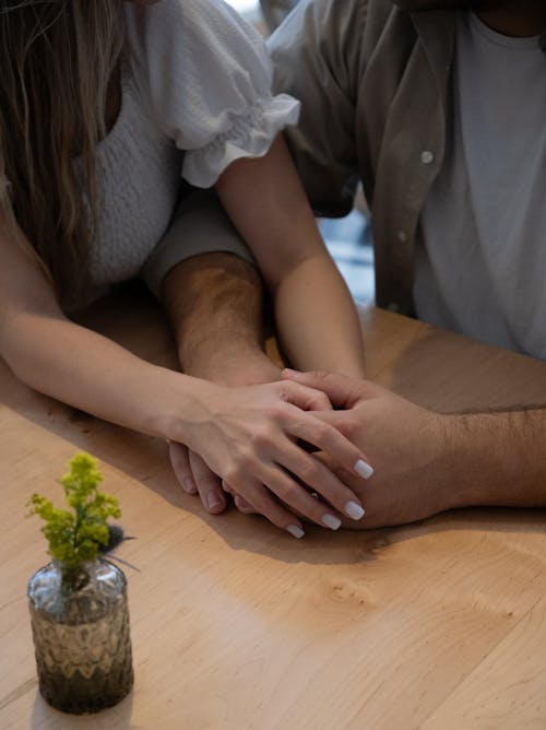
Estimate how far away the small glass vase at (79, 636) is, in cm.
94.6
